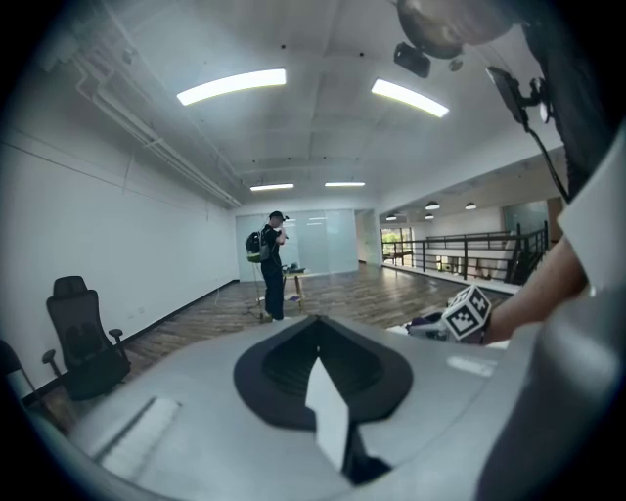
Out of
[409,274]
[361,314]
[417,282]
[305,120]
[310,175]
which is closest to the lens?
[361,314]

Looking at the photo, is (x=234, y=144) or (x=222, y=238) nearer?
(x=234, y=144)

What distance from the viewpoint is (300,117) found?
91.02 inches

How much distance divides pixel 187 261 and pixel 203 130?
8.713 ft

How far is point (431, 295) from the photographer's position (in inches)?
83.65

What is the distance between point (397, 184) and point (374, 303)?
3.632m

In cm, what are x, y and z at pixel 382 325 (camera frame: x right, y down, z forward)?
(87.4, 98.4, 160.7)

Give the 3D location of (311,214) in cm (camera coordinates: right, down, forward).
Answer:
(-4.4, -106.2, 482.2)

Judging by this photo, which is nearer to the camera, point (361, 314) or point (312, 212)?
point (361, 314)

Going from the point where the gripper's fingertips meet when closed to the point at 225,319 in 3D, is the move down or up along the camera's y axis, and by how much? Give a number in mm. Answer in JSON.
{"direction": "down", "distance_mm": 1103}

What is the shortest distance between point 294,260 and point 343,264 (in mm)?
1665

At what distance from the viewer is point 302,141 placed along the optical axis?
9.901 ft

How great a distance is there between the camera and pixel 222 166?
10.377ft

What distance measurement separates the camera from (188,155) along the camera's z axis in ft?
6.997

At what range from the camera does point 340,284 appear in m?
3.634

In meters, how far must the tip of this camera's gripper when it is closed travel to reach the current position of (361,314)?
2.185

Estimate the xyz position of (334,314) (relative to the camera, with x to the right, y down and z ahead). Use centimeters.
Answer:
(31.7, 102.1, 207.7)

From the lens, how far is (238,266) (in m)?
4.503

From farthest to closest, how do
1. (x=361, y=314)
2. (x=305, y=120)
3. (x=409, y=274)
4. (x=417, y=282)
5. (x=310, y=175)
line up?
(x=310, y=175)
(x=409, y=274)
(x=417, y=282)
(x=305, y=120)
(x=361, y=314)

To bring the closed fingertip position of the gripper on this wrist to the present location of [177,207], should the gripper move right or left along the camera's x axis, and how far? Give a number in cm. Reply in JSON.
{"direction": "left", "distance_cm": 261.5}

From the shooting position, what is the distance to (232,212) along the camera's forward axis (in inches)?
176.47

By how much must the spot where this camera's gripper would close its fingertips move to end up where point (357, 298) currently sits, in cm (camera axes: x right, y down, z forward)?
(81.4, 91.2, 245.2)

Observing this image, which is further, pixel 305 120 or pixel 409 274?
pixel 409 274

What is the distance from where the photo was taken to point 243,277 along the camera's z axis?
4516 millimetres

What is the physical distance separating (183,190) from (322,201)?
3922mm

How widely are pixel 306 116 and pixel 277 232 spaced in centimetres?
238.0

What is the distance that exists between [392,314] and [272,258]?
71.87 inches
